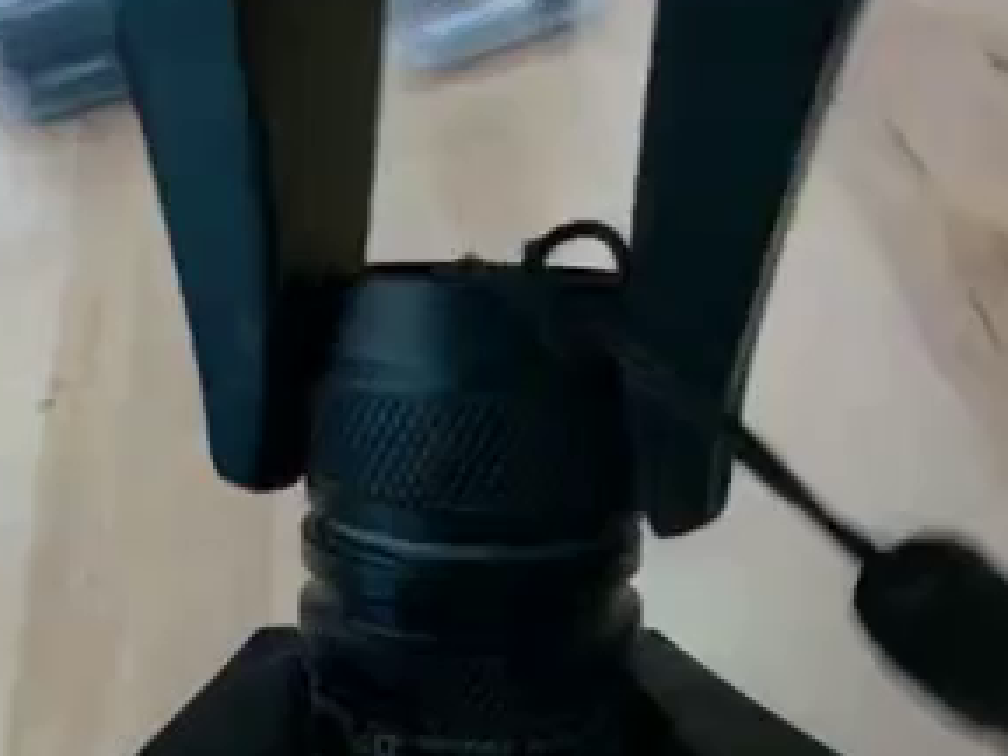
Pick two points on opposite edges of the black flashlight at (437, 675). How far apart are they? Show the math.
Physical size ≈ 2.5 cm
Edges: (306, 675), (631, 675)
Apparent size = 631 - 306 = 325 px
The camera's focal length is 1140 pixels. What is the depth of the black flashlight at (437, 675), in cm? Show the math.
Distance from the camera = focal length · physical size / apparent size = 1140 · 2.5 / 325 = 8.8 cm
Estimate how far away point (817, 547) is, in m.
0.187
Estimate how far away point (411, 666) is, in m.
0.083
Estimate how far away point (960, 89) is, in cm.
26.8
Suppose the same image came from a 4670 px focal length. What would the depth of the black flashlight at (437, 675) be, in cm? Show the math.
Distance from the camera = focal length · physical size / apparent size = 4670 · 2.5 / 325 = 35.9 cm
